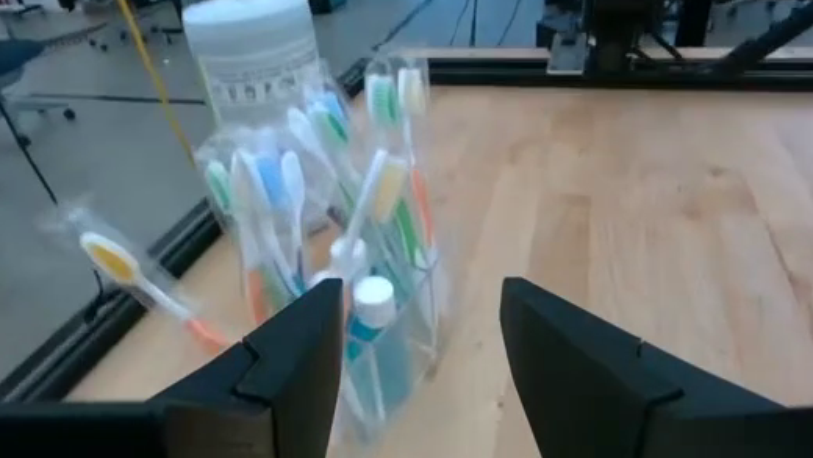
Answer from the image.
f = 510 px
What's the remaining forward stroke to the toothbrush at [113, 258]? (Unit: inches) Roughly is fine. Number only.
4

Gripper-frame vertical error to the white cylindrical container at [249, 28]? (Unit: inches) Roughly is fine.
up 2

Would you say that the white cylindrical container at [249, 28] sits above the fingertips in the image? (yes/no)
yes

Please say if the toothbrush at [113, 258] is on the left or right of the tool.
left

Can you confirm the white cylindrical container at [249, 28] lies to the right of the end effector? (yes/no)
no

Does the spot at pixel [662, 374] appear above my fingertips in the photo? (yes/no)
no

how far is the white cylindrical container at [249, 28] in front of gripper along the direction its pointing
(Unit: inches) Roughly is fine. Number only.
12

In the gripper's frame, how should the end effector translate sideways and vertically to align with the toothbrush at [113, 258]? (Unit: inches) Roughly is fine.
left 5; down 2

